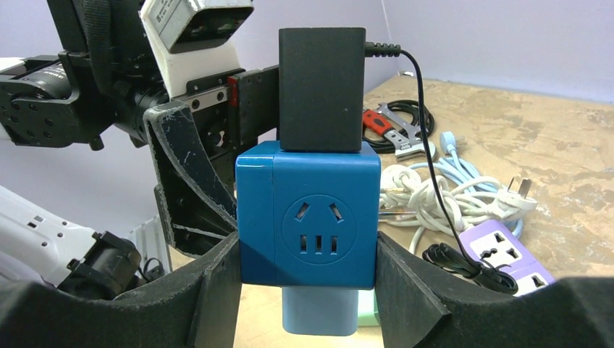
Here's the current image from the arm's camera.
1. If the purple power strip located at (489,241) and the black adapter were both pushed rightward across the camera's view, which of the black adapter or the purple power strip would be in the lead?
The purple power strip
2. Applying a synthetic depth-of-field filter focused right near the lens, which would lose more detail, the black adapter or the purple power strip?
The purple power strip
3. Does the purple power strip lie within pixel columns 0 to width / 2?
No
